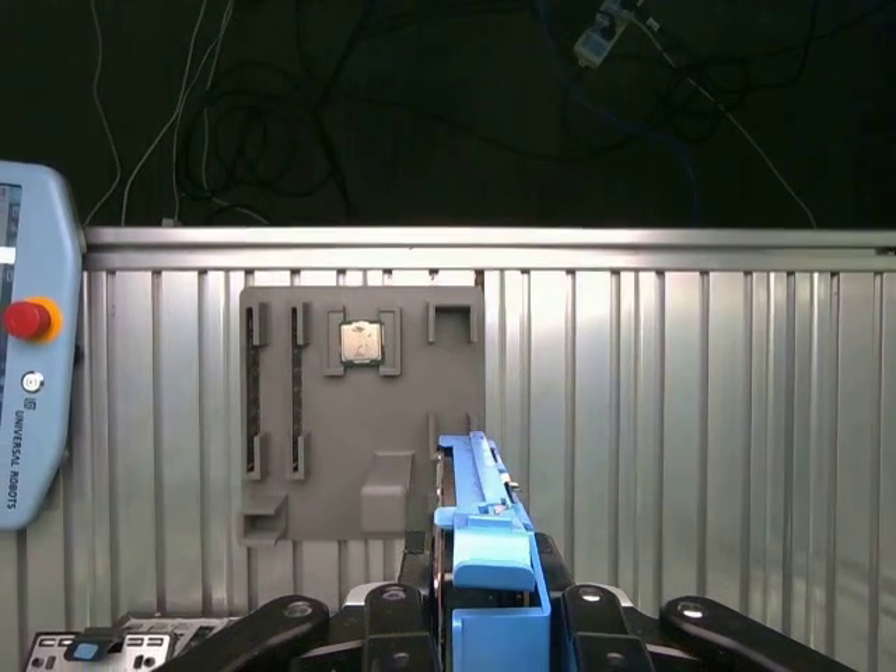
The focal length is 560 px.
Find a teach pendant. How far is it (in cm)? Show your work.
Pixel: (28, 364)
Endpoints: (41, 506), (42, 165)
Apparent span = √((42 − 41)² + (506 − 165)²) = 341 px
Real span ≈ 27.6 cm
Distance from the camera = focal length × real span ÷ apparent span = 560 × 27.6 ÷ 341 = 45.3 cm
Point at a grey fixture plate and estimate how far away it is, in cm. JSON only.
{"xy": [361, 412], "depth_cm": 47.2}
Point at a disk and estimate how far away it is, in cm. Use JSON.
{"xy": [483, 553], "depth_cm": 12.5}
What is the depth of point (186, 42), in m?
1.30
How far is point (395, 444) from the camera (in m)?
0.47
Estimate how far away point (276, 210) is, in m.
1.30
